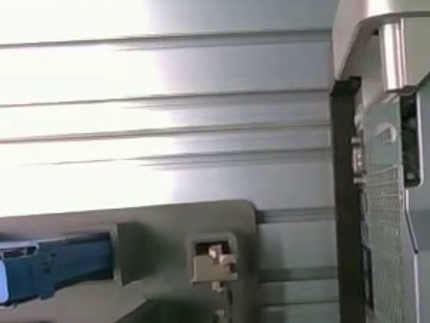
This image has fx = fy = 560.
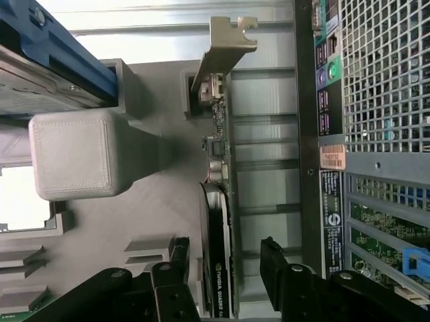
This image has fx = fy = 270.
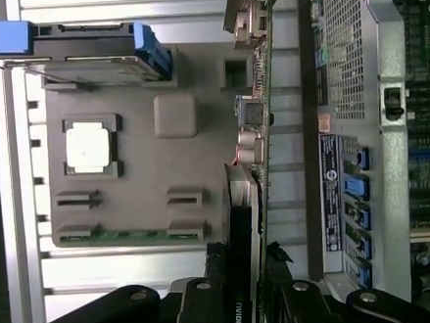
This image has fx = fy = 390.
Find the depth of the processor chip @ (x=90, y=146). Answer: Depth: 38.3 centimeters.
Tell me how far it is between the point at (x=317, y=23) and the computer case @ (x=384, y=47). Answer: I'd say 14.4 centimeters.
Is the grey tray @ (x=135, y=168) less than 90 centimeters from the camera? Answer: yep
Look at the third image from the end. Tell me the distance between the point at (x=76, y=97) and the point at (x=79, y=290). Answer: Approximately 12.7 centimeters.
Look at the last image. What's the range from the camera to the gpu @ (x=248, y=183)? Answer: That's 14.0 centimeters.
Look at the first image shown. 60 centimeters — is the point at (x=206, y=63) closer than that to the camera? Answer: yep
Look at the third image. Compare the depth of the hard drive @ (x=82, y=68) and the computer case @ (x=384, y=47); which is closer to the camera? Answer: Looks like the computer case.
